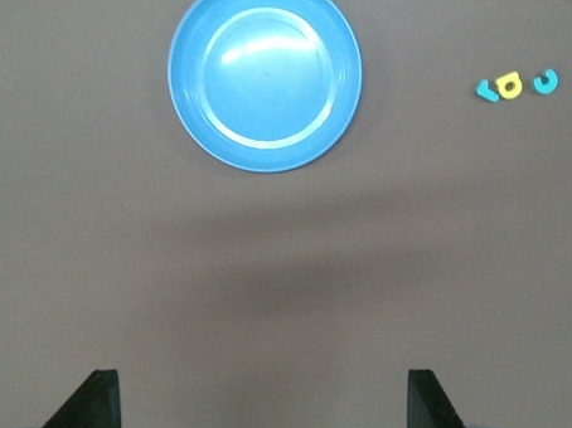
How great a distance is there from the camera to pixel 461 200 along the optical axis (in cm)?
54.3

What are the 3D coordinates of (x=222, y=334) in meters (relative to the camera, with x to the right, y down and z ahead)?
(-0.075, 0.142, 0.586)

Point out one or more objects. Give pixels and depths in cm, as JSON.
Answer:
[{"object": "blue plate", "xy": [263, 71], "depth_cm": 51.0}]

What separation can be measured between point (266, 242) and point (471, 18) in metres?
0.327

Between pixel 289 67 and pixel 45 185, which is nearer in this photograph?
pixel 289 67

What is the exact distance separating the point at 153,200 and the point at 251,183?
0.369ft

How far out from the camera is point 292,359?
592 millimetres

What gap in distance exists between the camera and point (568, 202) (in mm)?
540

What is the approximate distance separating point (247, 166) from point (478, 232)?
27.1cm

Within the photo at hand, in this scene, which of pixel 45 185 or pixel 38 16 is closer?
pixel 38 16

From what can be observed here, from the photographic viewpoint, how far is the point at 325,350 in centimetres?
58.8

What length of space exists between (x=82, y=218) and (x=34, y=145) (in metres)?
0.095

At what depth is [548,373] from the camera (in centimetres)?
58.9

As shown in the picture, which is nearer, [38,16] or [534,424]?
[38,16]

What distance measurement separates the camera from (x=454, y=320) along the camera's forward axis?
576mm

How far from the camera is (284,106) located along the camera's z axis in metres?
0.518

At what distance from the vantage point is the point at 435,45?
505 mm

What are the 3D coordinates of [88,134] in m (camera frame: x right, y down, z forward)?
(-0.216, -0.088, 0.535)
